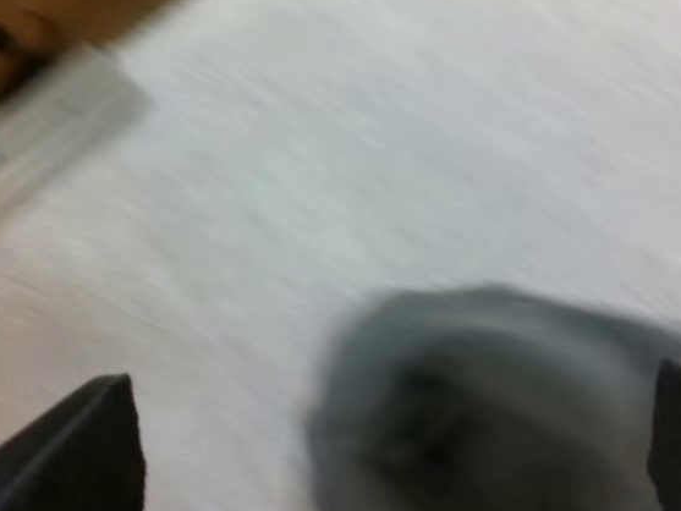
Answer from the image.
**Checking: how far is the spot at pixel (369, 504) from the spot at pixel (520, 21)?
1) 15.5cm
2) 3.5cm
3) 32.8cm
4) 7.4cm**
3

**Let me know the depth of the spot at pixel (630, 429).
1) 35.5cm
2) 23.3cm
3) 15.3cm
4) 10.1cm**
1

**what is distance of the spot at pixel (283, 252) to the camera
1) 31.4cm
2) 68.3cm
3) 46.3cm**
3

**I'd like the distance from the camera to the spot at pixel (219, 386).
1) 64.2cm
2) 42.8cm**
2

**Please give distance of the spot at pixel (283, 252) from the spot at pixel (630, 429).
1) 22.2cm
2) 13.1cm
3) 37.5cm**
1

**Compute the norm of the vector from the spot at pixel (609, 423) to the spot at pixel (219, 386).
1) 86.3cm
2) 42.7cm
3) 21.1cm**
3

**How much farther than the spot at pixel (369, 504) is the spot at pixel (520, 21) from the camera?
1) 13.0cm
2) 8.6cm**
1

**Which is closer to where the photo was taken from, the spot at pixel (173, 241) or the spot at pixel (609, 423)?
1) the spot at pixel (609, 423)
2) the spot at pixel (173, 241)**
1

